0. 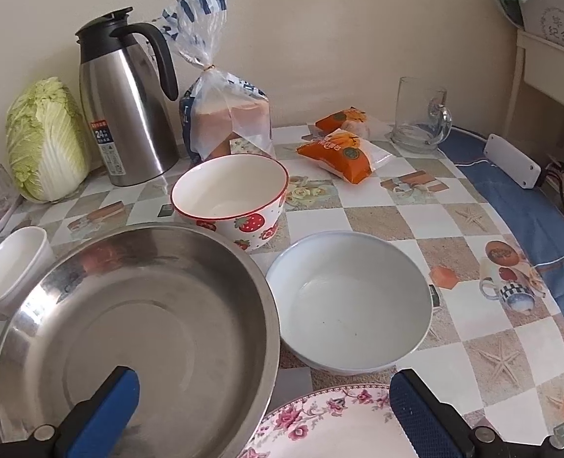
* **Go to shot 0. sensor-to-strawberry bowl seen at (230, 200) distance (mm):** 349
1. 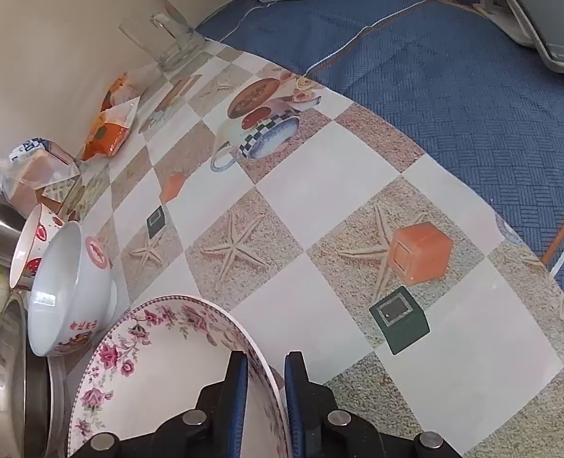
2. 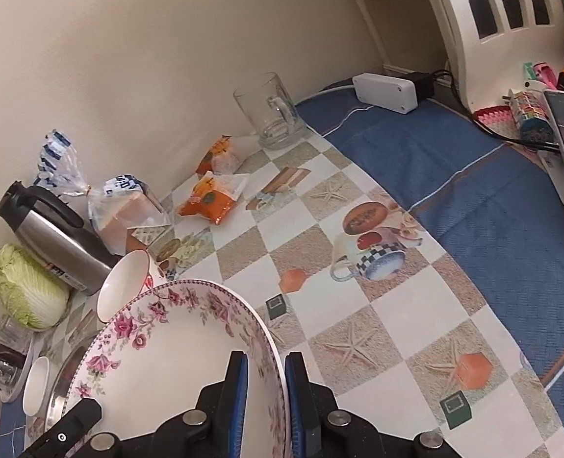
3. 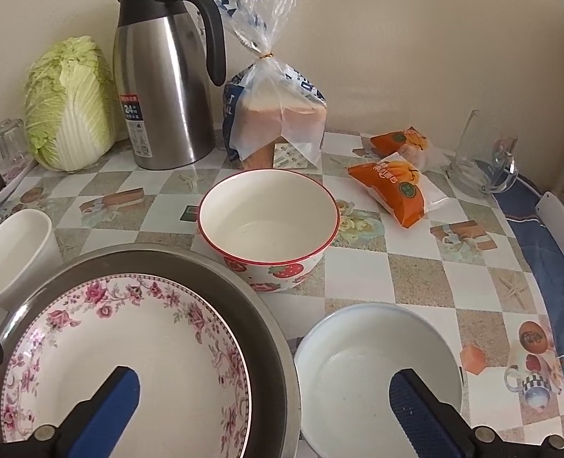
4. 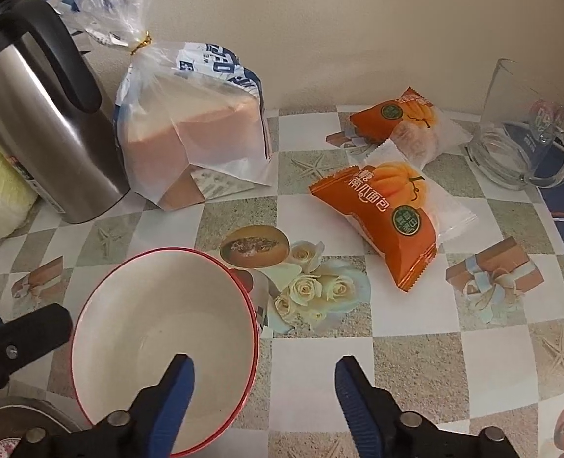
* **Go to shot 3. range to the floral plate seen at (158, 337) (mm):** 187
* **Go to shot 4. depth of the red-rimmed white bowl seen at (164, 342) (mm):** 192
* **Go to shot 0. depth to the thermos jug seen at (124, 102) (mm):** 356
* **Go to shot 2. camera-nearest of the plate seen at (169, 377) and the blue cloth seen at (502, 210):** plate
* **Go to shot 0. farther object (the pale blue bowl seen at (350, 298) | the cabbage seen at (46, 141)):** cabbage
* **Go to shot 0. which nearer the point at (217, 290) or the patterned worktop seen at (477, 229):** point at (217, 290)
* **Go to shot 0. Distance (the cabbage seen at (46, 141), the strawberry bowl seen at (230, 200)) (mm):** 310
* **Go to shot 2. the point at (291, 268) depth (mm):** 319
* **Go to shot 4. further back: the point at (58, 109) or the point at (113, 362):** point at (58, 109)
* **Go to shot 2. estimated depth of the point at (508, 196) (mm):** 249
